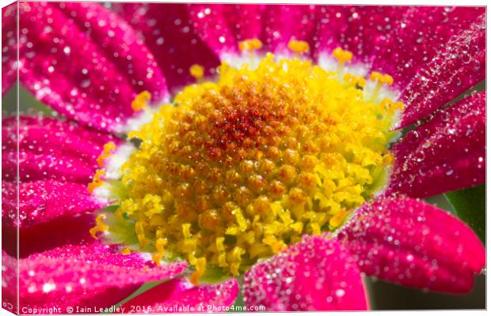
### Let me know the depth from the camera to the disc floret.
Roughly 6.9 centimeters.

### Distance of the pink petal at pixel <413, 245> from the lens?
Roughly 6.3 centimeters.

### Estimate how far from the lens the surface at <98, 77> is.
Roughly 7.8 centimeters.

